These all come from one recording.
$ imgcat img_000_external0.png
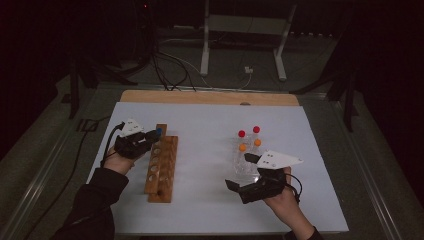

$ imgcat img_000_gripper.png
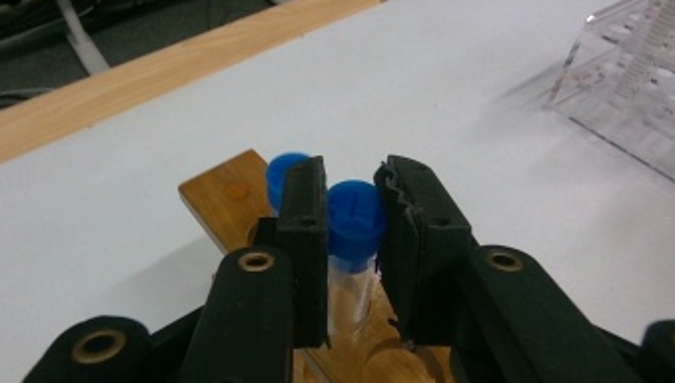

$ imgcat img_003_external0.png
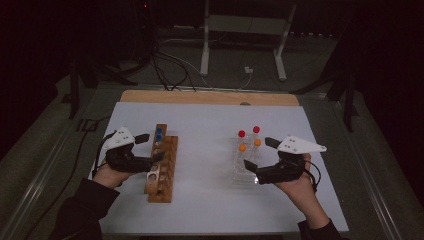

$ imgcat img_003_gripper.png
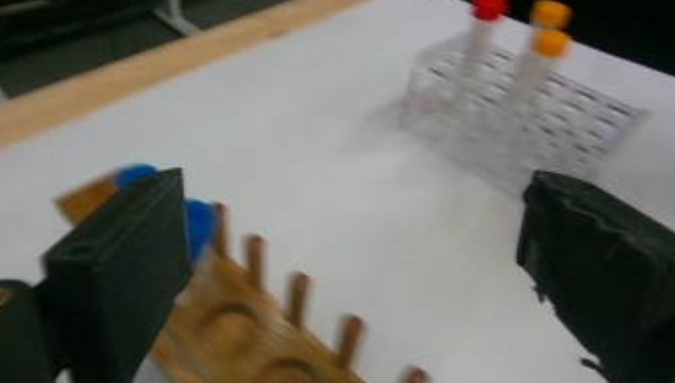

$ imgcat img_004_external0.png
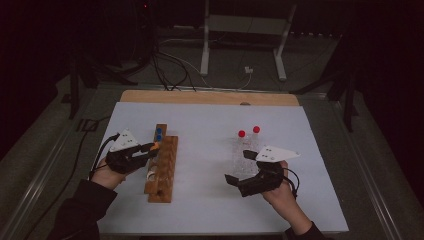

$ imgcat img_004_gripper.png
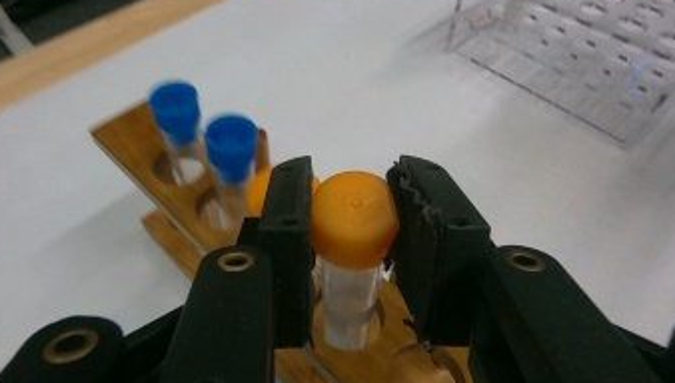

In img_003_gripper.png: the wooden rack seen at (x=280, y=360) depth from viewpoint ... 19.7cm.
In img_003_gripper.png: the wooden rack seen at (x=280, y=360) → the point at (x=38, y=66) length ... 172.8cm.
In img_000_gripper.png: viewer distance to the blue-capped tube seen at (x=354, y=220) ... 9.0cm.
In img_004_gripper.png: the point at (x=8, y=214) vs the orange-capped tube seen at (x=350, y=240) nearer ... The orange-capped tube seen at (x=350, y=240).
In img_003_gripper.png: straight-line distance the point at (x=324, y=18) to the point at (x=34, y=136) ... 35.8cm.
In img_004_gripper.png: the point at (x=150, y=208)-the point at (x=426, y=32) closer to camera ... The point at (x=150, y=208).
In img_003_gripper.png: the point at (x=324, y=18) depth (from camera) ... 55.0cm.
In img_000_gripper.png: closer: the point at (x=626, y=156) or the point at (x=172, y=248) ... The point at (x=172, y=248).
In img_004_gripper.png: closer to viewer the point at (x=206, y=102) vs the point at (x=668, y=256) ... The point at (x=668, y=256).
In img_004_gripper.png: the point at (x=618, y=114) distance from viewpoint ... 29.2cm.
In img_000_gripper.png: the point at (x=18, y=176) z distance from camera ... 28.0cm.
